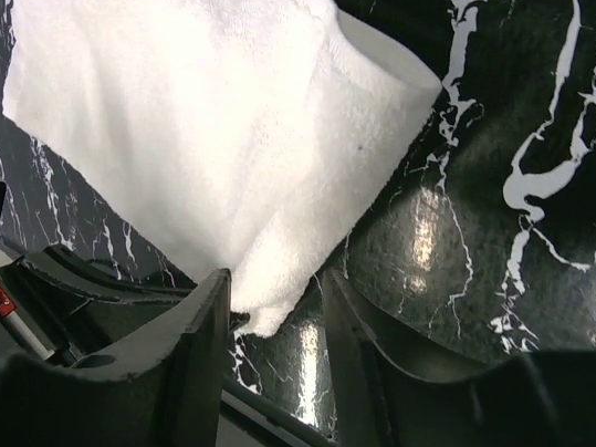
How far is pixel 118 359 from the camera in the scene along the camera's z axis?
74mm

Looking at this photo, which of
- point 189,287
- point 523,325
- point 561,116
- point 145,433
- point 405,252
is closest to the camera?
point 145,433

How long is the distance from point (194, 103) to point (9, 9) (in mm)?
275

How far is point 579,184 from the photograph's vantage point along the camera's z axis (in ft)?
0.499

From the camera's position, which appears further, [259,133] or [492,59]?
[259,133]

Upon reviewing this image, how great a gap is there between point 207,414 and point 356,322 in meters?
0.041

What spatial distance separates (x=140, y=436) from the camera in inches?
2.24

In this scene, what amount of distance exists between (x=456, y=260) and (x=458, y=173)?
38 mm

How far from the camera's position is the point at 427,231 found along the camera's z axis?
0.192 metres

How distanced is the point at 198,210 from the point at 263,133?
0.073m

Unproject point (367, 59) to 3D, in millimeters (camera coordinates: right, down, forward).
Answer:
(25, -59, 155)

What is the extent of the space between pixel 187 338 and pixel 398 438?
0.148 ft

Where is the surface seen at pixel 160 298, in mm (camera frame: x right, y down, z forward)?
(-76, 42, 238)

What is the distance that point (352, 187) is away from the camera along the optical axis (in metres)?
0.181

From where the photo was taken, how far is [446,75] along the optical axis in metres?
0.169

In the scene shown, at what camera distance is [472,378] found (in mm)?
42

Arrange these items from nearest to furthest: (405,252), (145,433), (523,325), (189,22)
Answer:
(145,433)
(523,325)
(405,252)
(189,22)

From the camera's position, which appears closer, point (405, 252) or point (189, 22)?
point (405, 252)

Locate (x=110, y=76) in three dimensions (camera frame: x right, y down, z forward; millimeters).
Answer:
(-123, -96, 277)

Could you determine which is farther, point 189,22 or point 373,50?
point 189,22

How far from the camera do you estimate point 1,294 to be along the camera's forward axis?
0.204 m

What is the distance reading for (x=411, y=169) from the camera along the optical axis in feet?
0.618

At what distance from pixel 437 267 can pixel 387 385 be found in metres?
0.140
